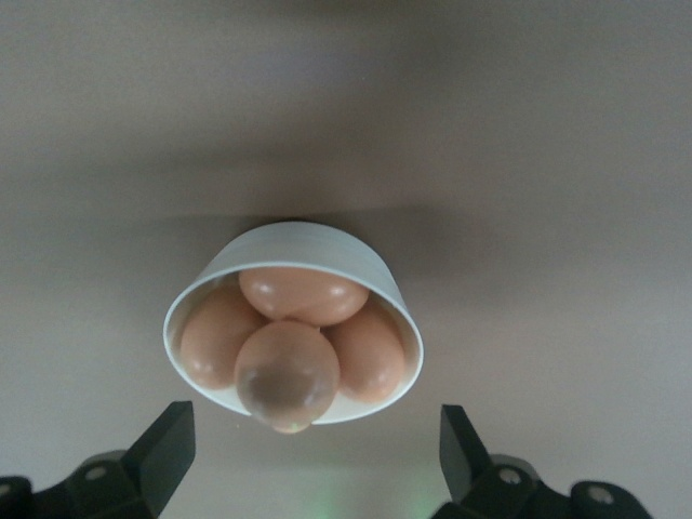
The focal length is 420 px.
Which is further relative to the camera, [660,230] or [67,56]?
[660,230]

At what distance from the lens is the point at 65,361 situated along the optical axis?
27.7 centimetres

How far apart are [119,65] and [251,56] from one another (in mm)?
50

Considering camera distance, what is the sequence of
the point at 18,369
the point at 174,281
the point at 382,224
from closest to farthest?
the point at 382,224, the point at 174,281, the point at 18,369

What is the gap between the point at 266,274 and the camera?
0.170m

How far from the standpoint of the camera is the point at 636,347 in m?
0.258

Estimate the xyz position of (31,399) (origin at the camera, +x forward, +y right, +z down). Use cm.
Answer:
(30.8, -23.6, 10.3)

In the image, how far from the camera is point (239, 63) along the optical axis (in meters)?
0.154

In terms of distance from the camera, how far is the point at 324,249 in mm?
173

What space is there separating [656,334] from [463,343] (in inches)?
4.56

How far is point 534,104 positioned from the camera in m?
0.162

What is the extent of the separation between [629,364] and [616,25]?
21.5 cm

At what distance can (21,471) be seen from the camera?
39.0 centimetres

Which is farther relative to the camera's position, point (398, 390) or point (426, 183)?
point (398, 390)

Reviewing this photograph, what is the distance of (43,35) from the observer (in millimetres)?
149

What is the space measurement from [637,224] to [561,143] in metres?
0.064

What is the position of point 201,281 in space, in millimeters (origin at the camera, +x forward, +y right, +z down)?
(166, -59, 8)

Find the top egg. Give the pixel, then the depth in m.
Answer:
[287, 373], 0.163 m
